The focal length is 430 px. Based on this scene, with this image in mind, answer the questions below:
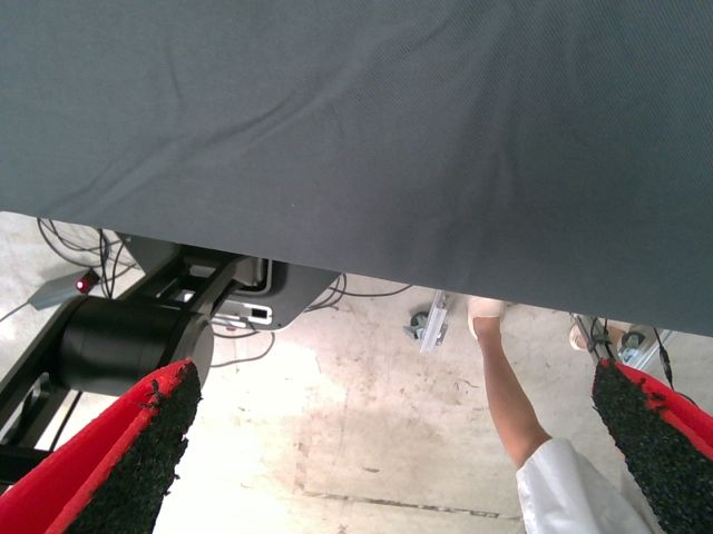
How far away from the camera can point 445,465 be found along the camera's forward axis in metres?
1.93

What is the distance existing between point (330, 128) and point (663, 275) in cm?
21.2

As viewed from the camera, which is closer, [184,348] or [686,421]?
[686,421]

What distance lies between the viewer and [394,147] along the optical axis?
21.5 cm

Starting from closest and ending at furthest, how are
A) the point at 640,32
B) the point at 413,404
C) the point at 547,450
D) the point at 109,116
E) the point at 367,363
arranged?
1. the point at 640,32
2. the point at 109,116
3. the point at 547,450
4. the point at 367,363
5. the point at 413,404

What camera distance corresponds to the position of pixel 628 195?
224 mm

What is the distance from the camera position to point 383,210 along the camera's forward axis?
237mm

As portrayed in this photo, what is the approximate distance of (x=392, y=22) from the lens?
18.3 cm

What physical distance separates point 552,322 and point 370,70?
135.4 centimetres

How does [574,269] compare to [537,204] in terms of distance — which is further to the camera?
[574,269]

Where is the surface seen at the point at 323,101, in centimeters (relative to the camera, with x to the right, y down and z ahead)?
(-1.8, -8.2, 20.3)

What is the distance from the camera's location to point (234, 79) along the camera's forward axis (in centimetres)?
19.9

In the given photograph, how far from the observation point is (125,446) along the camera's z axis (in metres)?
0.07

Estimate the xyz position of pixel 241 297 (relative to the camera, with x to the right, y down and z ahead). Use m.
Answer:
(-0.281, 0.053, 1.002)

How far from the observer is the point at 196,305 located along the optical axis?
605 millimetres

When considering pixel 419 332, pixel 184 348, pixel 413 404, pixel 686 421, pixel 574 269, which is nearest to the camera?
pixel 686 421

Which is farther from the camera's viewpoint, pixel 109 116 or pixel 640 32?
pixel 109 116

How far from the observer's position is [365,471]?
6.451ft

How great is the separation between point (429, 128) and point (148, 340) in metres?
0.45

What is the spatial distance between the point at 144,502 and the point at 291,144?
17.7 centimetres

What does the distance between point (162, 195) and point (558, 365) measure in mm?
1541

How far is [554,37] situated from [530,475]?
0.91 m

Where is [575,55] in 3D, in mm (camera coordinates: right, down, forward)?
(94, -97, 187)
